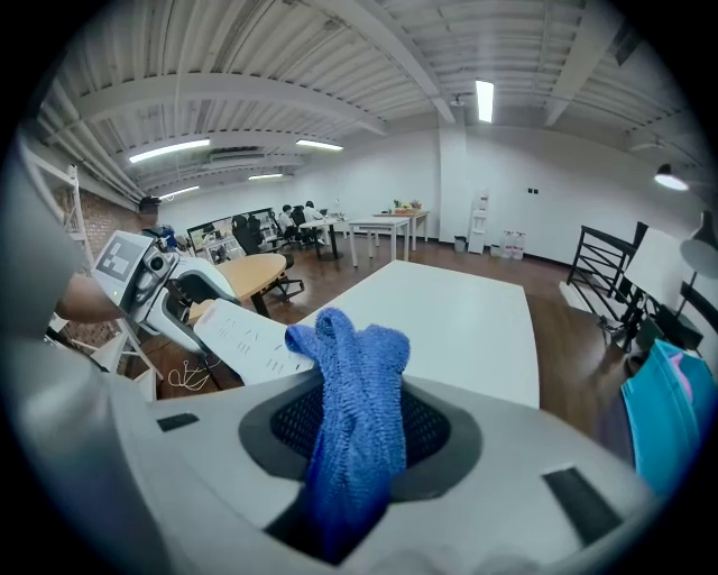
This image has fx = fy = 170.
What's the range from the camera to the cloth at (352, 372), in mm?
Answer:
67
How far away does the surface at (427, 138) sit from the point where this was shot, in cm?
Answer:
301.4
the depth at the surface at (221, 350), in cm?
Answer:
12.7
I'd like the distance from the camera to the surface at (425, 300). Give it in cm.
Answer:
52.4
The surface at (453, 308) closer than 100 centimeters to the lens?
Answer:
yes
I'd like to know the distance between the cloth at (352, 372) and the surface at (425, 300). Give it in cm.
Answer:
50.5
